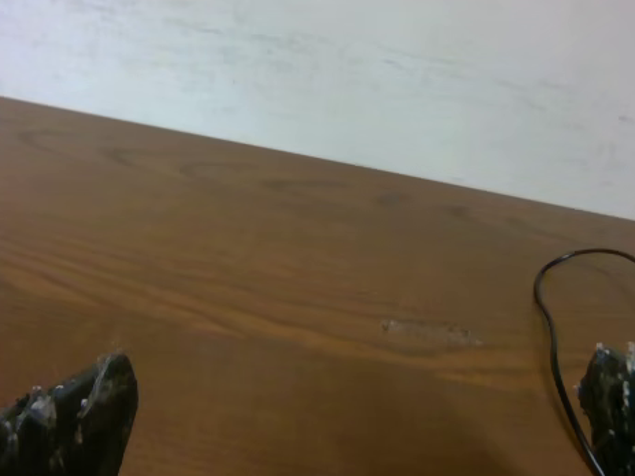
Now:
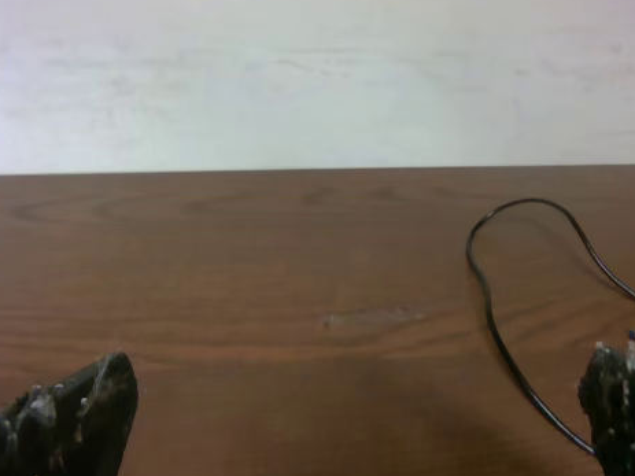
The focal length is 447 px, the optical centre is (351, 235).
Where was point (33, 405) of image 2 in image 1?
on the gripper
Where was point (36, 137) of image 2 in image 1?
[140, 88]
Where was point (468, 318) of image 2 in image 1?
[528, 357]
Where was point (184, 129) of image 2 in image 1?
[276, 108]
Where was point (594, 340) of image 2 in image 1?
out of view
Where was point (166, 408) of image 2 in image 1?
[222, 371]
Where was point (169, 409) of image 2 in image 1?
[224, 373]
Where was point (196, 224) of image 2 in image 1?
[272, 201]
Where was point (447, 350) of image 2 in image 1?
[504, 384]
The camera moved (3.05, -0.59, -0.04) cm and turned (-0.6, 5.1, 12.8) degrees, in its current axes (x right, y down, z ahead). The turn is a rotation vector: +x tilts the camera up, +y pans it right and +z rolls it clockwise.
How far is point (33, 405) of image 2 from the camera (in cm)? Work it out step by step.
Match in image 1: it moves with the camera, so can't triangulate
Depth by eye ≈ 7.3 cm
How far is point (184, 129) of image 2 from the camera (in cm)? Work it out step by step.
Match in image 1: (276, 108)
Lens distortion: small
Without the rotation = (276, 108) rotated by (0.6, -5.1, -12.8) degrees = (207, 125)
Shift in x = 207 - 184 = 23 px
Pixels from centre = 207 - 351 = -144 px
Depth = (focal length · move right - pixels from centre · move ahead) / shift = (447 · 3.05 - (-144) · (-0.04)) / 23 = (1363.35 - 5.76) / 23 = 1357.59 / 23 = 59.0 cm
